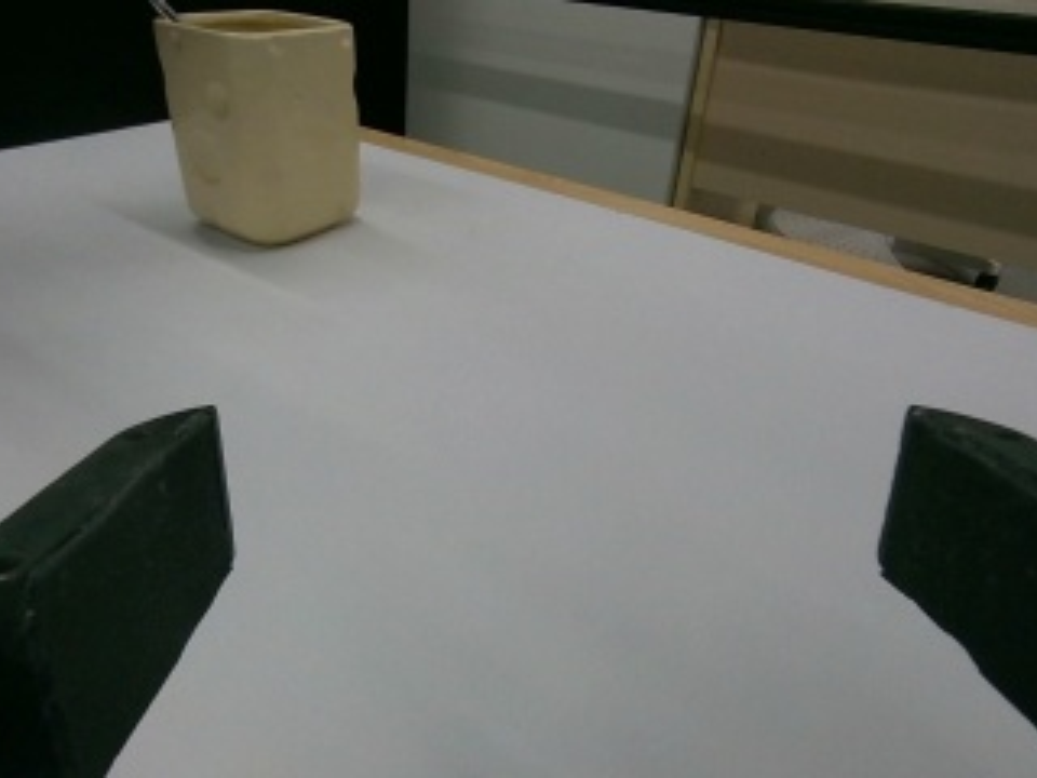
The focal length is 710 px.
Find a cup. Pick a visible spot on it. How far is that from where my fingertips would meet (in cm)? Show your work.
Where the fingertips would meet: at (546, 429), depth ≈ 11.2 cm
Cup: at (257, 63), depth ≈ 33.5 cm
Ahead = object depth − fingertip depth = 33.5 − 11.2 = 22.3 cm
Right of the fingertips ≈ -12.0 cm
Down from the fingertips ≈ -16.2 cm
Straight-line distance = √(ahead² + right² + down²) = √(22.3² + (-12.0)² + (-16.2)²) = 30.1 cm
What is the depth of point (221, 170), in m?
0.371
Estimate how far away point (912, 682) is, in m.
0.178
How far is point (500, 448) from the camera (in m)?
0.252
